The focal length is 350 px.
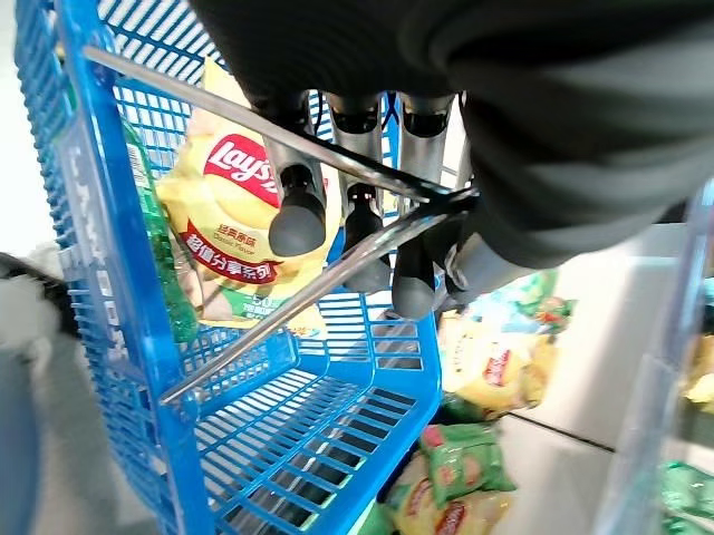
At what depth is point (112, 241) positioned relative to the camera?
0.154 m

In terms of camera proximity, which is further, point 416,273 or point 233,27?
point 416,273

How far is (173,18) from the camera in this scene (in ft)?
0.799

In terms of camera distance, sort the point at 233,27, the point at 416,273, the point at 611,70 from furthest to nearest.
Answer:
the point at 416,273 > the point at 233,27 > the point at 611,70

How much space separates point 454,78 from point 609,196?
0.100ft

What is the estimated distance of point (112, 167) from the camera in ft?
0.492

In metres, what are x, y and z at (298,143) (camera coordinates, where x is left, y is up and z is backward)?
(0.019, 0.041, -0.099)

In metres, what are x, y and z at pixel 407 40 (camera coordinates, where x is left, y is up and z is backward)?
(-0.007, 0.040, -0.056)

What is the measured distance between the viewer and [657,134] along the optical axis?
44 millimetres

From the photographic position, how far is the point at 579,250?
0.071 metres

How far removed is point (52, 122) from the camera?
173 mm

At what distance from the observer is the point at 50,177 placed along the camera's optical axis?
7.82 inches

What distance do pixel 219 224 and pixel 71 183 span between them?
7.1 centimetres

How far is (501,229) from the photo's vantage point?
0.076 meters

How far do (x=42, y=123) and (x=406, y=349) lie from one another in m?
0.336

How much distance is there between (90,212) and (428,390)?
31.8 centimetres

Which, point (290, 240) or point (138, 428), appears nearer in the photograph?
point (290, 240)

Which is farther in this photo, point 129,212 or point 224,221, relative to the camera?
point 224,221

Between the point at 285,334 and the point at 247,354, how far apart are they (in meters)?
0.064

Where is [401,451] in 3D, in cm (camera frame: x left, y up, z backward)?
(-3.2, -14.5, -30.8)

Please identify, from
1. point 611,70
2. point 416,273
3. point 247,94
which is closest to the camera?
point 611,70

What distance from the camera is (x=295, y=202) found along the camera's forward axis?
0.384 ft
